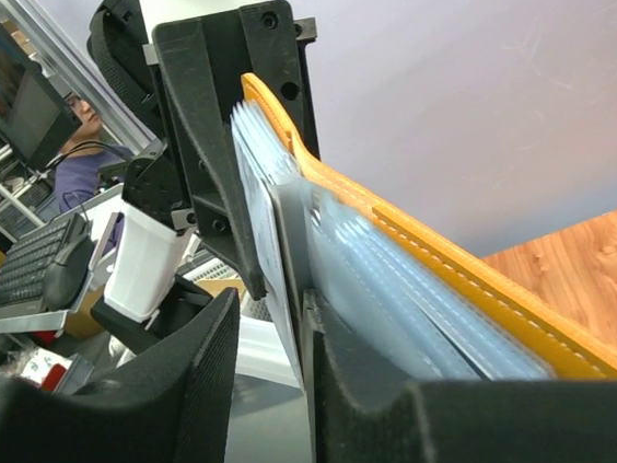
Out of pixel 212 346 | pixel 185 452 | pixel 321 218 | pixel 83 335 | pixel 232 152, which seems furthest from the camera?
pixel 83 335

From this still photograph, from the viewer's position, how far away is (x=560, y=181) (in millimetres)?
646

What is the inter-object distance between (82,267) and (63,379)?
10.641 ft

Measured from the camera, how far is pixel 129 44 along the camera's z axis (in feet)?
0.890

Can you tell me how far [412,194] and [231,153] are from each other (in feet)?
1.804

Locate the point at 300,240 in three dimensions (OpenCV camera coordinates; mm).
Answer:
(-2, 2, 132)

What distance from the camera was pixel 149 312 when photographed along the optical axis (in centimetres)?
47.9

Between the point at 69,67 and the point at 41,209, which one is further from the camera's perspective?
the point at 41,209

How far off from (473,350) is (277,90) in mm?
143

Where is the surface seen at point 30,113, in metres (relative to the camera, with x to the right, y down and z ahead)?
(-0.355, -0.151, 0.586)

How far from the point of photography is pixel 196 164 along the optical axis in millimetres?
210

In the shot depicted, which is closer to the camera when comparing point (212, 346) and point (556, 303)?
point (212, 346)

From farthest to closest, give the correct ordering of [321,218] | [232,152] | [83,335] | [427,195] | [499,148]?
1. [83,335]
2. [427,195]
3. [499,148]
4. [232,152]
5. [321,218]

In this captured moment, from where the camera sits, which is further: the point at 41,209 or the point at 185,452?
the point at 41,209

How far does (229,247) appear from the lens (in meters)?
0.208

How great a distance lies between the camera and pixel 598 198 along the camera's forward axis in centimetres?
64.7

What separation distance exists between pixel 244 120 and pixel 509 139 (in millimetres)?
556

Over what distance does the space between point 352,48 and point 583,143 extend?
0.320 m

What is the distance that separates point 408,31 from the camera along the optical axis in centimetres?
56.9

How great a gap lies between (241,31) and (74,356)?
3.852 m

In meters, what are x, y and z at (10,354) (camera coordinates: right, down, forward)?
(-2.476, 1.017, 3.772)

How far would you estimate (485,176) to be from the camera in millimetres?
662

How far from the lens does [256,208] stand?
14.9 cm
